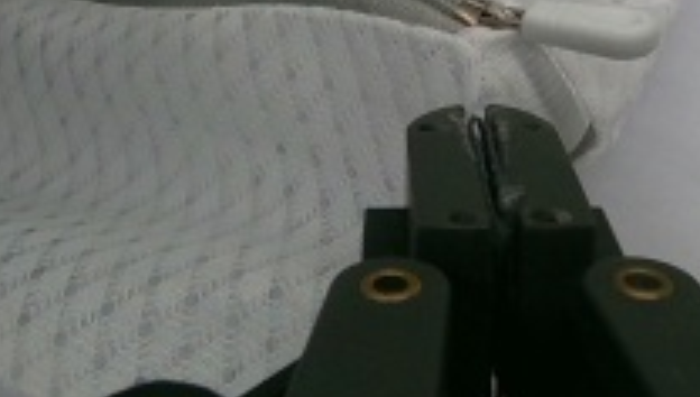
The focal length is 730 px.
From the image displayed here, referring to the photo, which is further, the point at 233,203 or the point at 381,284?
the point at 233,203

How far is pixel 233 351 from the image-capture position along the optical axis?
116 millimetres

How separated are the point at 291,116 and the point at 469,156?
0.177 ft

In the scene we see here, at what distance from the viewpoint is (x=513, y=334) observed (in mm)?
80

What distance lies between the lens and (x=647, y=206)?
145mm

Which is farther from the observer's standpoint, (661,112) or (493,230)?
(661,112)

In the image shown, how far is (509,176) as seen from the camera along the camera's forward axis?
0.286 feet

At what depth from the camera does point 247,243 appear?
0.139 meters

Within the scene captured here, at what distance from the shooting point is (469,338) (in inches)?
3.14

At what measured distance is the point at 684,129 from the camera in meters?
0.155

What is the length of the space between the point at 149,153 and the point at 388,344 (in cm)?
10.8

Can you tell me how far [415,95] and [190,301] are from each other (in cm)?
5.0

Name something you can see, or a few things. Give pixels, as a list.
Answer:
- metal zipper slider (493,8)

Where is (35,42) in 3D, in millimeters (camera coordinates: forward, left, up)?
(173, 71, 36)

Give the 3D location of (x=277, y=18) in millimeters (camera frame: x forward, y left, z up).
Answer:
(135, 13, 33)

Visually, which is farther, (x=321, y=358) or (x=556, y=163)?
(x=556, y=163)

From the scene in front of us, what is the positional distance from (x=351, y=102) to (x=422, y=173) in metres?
0.045

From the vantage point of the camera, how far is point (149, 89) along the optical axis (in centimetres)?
15.8
